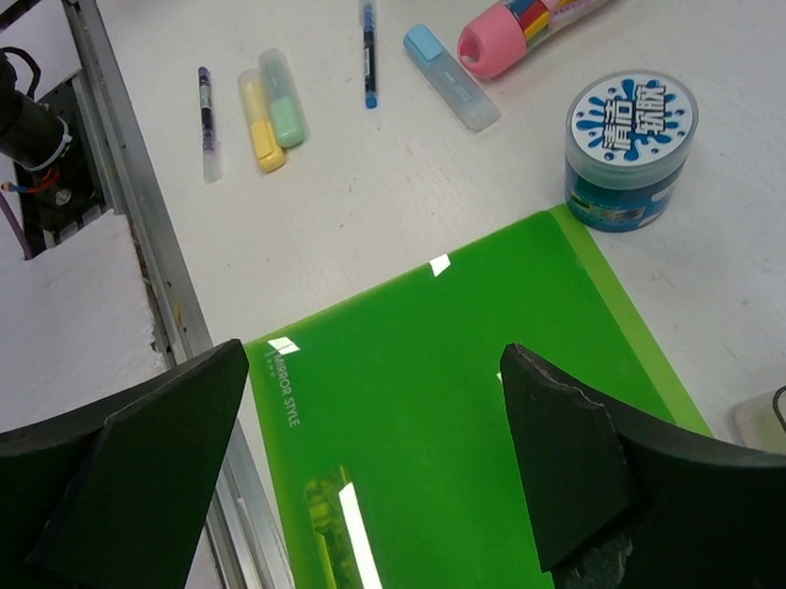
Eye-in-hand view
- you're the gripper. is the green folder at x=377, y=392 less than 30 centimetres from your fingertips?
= Yes.
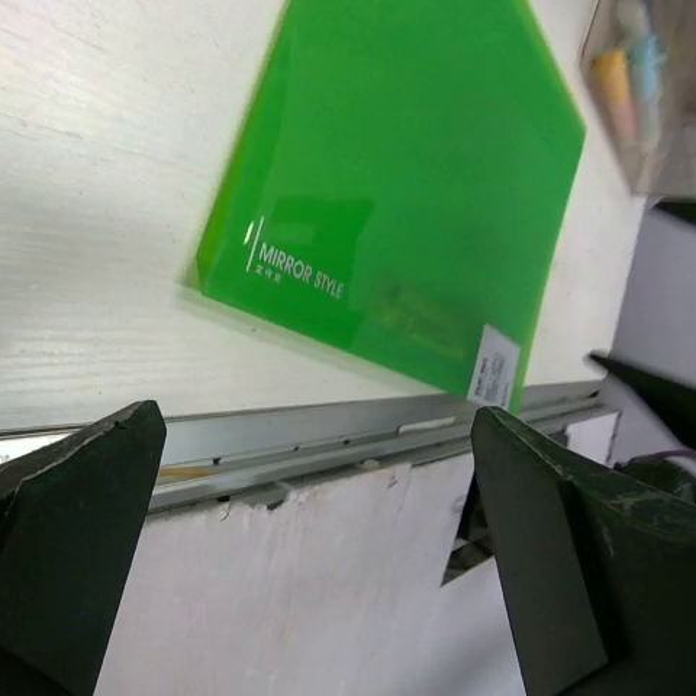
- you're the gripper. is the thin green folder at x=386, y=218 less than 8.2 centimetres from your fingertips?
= No.
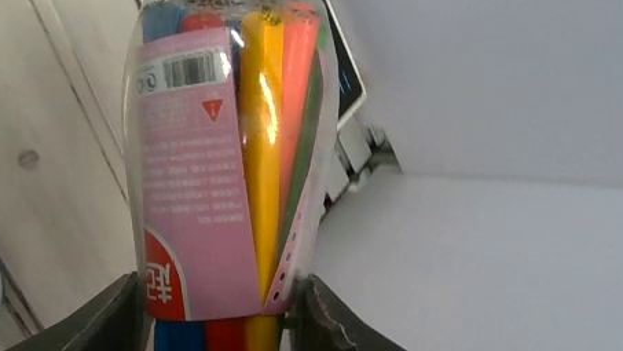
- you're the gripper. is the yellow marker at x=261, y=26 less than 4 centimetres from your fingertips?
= No.
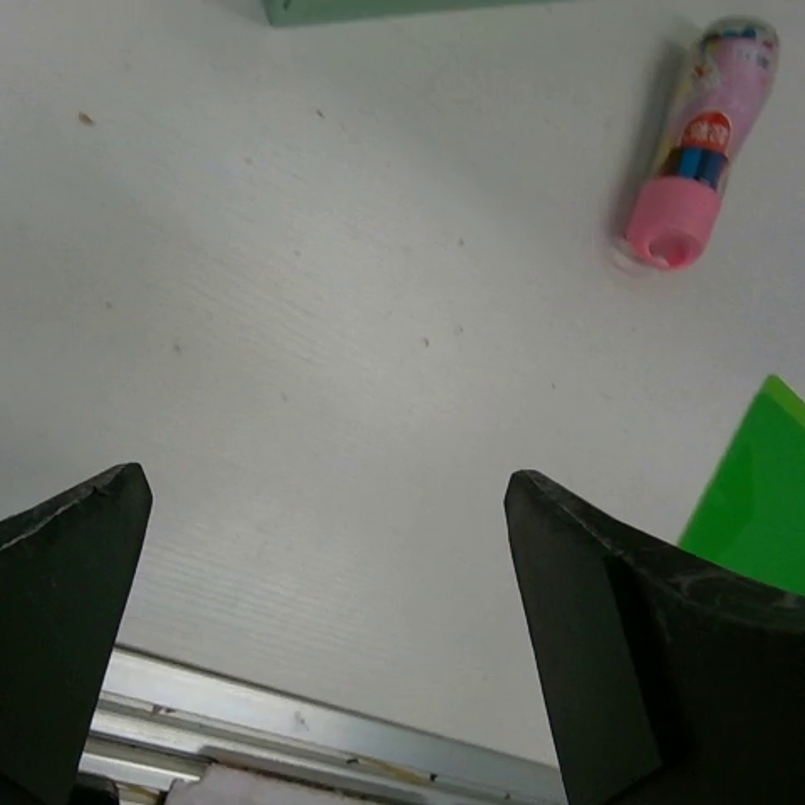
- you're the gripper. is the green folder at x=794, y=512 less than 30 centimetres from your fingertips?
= No.
